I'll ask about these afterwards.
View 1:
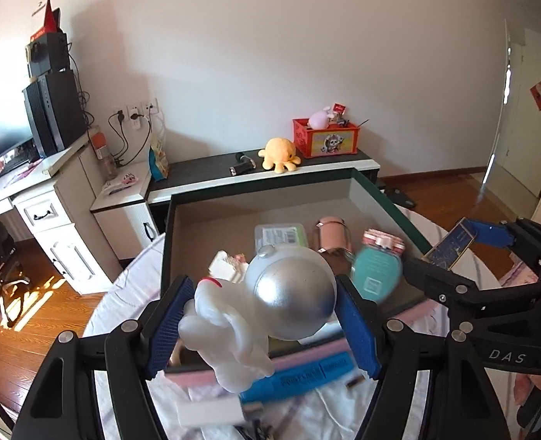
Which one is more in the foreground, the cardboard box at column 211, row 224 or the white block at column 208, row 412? white block
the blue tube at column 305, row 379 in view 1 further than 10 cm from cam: Yes.
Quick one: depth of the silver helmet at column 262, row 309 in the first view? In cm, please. 9.0
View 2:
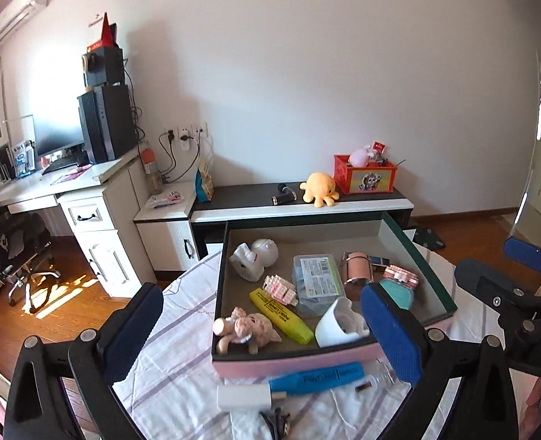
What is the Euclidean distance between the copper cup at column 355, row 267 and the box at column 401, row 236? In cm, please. 11.1
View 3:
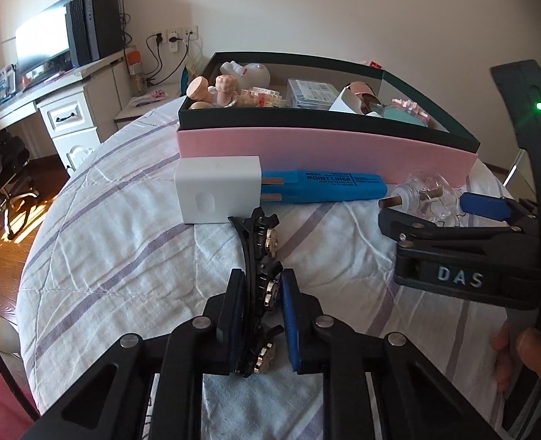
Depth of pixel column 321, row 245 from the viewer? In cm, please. 14.1
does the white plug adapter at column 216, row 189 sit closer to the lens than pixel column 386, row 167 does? Yes.
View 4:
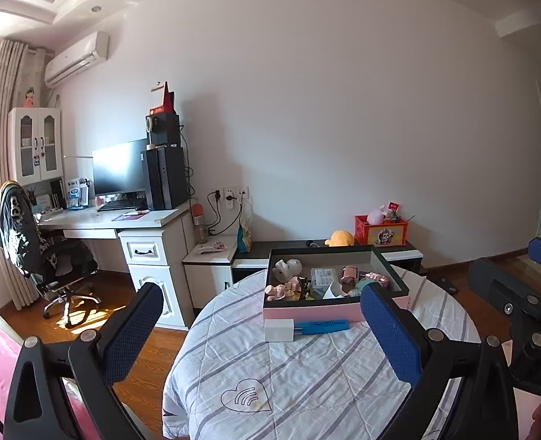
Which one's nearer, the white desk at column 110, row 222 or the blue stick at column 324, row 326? blue stick
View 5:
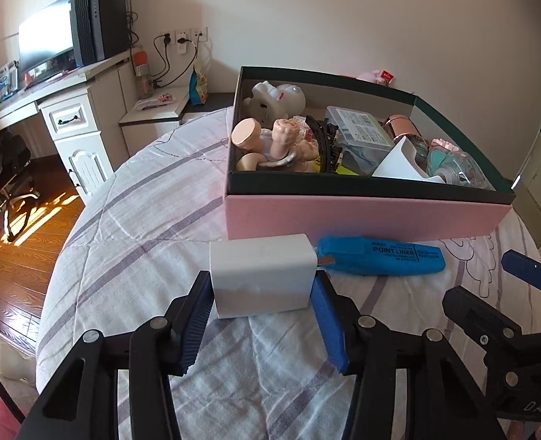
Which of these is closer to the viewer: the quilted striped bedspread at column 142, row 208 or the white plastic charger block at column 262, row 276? white plastic charger block
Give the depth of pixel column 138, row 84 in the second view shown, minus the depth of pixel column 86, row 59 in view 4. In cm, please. -18.6
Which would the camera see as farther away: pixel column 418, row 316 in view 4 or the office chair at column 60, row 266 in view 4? office chair at column 60, row 266 in view 4
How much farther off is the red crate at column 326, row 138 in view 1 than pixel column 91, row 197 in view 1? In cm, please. 28.3
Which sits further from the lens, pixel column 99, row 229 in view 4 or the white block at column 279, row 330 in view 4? pixel column 99, row 229 in view 4
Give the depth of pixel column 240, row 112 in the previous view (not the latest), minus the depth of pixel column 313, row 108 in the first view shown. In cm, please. 19.3
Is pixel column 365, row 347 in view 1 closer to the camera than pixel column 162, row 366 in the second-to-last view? Yes.
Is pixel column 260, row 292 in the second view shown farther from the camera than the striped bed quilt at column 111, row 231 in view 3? Yes.
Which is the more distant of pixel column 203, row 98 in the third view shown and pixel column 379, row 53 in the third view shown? pixel column 379, row 53 in the third view shown
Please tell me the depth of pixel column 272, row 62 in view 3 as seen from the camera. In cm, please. 29.9
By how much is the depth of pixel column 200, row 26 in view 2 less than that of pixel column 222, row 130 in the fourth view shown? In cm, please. 57.5
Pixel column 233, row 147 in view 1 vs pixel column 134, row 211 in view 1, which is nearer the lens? pixel column 134, row 211 in view 1
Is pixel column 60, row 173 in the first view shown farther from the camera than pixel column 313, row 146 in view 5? Yes.
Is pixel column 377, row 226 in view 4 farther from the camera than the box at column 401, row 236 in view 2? Yes.
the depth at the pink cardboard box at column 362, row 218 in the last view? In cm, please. 13.9
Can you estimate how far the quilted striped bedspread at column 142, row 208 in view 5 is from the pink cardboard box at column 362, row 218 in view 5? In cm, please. 15.4
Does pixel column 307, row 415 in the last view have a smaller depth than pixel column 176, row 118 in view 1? Yes.
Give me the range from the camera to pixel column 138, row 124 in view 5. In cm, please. 86.4
